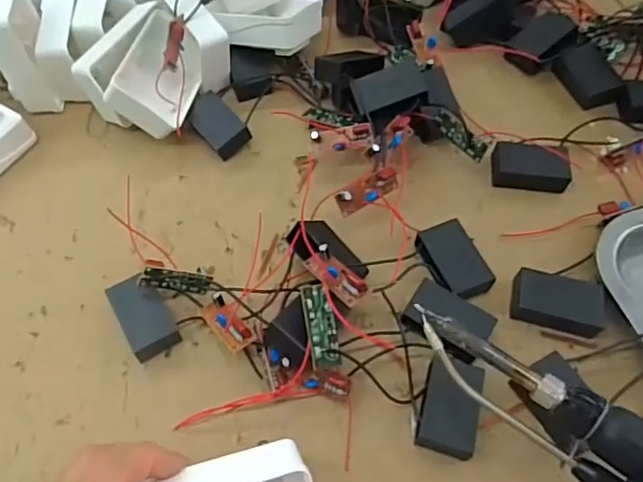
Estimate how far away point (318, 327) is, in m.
0.30
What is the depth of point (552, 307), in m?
0.33
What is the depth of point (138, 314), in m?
0.32
